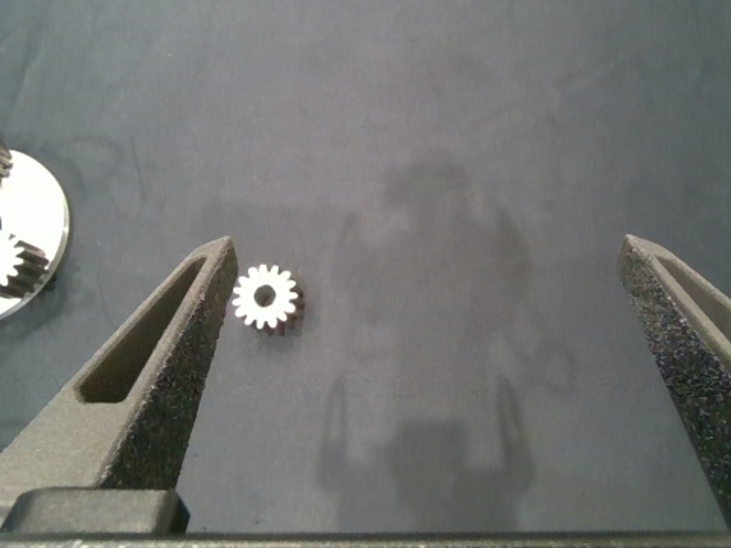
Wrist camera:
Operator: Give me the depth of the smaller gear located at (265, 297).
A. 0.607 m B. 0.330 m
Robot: B
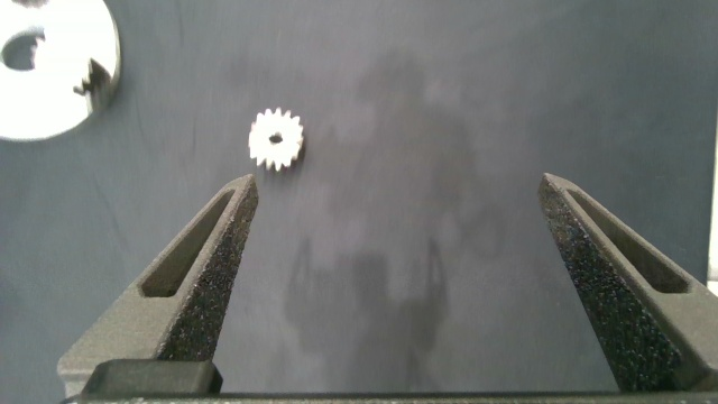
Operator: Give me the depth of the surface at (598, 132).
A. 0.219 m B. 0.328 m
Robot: B
